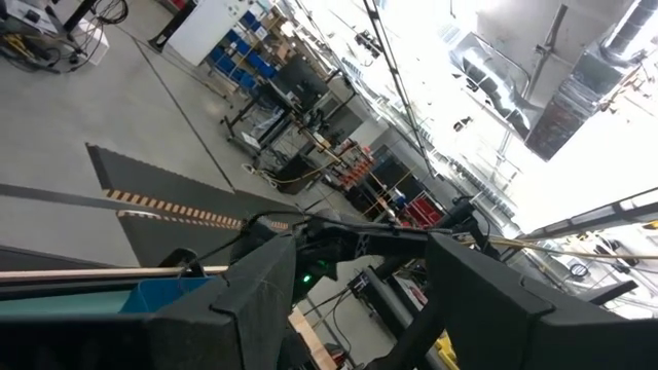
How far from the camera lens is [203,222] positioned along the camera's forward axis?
2502 mm

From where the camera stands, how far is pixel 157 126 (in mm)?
3114

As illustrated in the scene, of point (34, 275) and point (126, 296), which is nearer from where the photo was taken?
point (34, 275)

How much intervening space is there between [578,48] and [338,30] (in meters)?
3.413

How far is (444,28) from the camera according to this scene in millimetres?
3816

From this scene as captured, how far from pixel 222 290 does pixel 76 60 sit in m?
3.666

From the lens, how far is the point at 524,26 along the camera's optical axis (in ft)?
9.932

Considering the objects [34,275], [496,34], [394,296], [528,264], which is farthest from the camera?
[528,264]

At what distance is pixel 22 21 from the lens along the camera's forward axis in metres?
2.387

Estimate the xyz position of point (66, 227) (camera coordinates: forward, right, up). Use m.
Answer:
(1.568, -1.266, -0.188)

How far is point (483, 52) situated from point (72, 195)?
393.0 centimetres

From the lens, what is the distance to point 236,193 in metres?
3.345

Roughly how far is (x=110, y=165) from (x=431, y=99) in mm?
4367

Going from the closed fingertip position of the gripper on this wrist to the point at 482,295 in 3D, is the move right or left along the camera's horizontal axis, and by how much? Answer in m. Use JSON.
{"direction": "right", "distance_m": 0.023}

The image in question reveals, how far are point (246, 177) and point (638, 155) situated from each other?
12.271 ft

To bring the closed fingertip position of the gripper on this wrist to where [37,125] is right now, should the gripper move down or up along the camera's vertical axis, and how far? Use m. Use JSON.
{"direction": "up", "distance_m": 0.385}

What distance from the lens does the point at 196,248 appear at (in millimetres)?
2219

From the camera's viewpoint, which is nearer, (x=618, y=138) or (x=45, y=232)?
(x=45, y=232)

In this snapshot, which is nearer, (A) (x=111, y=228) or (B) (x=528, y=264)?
(A) (x=111, y=228)

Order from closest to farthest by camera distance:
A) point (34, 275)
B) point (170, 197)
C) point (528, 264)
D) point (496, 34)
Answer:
point (34, 275) < point (170, 197) < point (496, 34) < point (528, 264)

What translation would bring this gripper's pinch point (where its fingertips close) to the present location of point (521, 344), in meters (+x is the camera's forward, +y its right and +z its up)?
(-0.048, 0.025, -0.010)

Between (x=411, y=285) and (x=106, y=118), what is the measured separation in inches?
101.26

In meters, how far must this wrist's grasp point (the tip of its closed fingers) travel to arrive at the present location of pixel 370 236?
0.371

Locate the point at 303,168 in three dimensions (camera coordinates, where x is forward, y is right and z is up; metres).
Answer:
(4.629, -0.391, 0.280)

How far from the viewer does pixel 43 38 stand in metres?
2.536

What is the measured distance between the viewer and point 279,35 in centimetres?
527.3

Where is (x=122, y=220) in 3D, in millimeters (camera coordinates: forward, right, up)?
(1887, -1195, -184)
